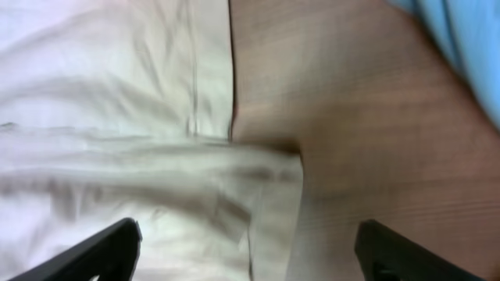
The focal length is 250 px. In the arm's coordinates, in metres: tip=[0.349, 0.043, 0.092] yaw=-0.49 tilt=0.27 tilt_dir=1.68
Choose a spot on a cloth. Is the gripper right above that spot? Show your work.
Cloth: pixel (461, 22)
Spot straight below the gripper: (269, 159)
Offset right in the picture ≈ 0.102 m
Offset up in the picture ≈ 0.089 m
Picture right, in the arm's axes = (cos(yaw), sin(yaw)) = (cos(-0.49), sin(-0.49)) = (0.882, -0.471)
Picture up, in the arm's axes = (-sin(yaw), cos(yaw)) = (0.471, 0.882)
Move = offset right · picture right + offset up · picture up = 0.102 · (0.882, -0.471) + 0.089 · (0.471, 0.882) = (0.132, 0.030) m
Target = tip + move = (0.349, 0.043) + (0.132, 0.030) = (0.481, 0.073) m
Length of the move = √(0.132² + 0.030²) = 0.135 m
Lined up (within 0.02 m)? 0.135 ≥ 0.02, so no
